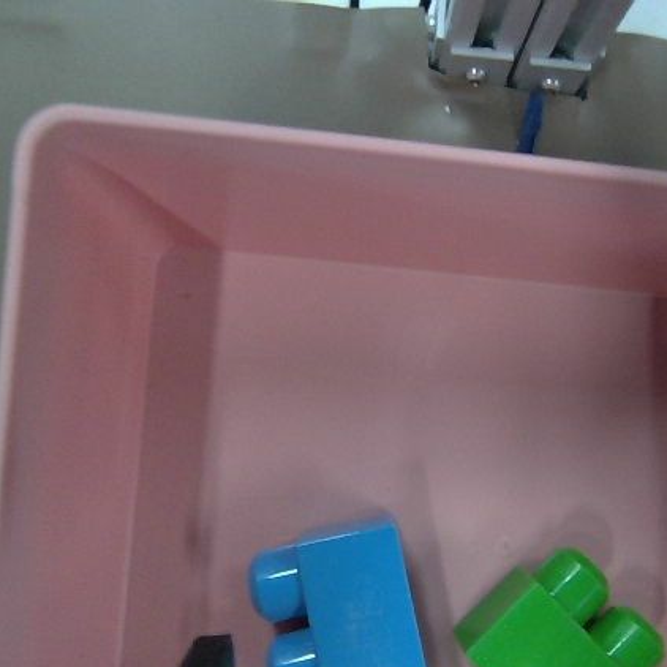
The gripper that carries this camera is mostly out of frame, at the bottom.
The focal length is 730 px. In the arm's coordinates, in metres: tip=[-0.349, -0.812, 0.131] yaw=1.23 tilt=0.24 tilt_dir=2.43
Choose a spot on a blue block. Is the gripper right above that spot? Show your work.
Blue block: at (356, 659)
Spot straight below the gripper: (411, 561)
Error right in the image ≈ -0.023 m
Error up in the image ≈ -0.030 m
Image right, in the arm's axes = (cos(yaw), sin(yaw)) = (cos(1.23), sin(1.23)) = (0.334, 0.942)
Image up, in the arm's axes = (-sin(yaw), cos(yaw)) = (-0.942, 0.334)
Move = error right × image right + error up × image up = -0.023 × (0.334, 0.942) + (-0.030) × (-0.942, 0.334) = (0.021, -0.032) m
Target = tip + move = (-0.349, -0.812) + (0.021, -0.032) = (-0.328, -0.844) m
Length of the move = √(0.021² + (-0.032)²) = 0.038 m
Lined up (within 0.02 m)? 0.038 ≥ 0.02, so no
